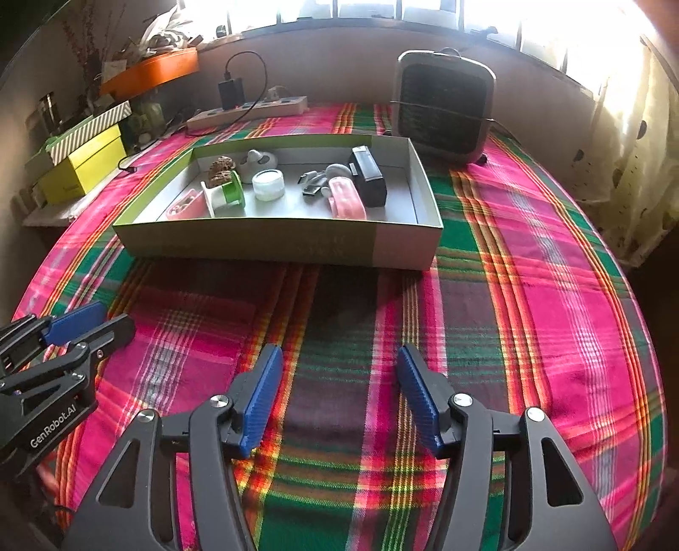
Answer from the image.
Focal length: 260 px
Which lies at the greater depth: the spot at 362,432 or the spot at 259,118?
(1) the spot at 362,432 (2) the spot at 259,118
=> 2
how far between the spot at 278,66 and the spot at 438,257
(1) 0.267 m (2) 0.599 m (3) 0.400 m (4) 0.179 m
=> 2
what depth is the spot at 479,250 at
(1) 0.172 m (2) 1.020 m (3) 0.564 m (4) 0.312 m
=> 1
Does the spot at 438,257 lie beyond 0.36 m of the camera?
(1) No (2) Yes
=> 1
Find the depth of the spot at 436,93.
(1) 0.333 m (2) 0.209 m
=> 2
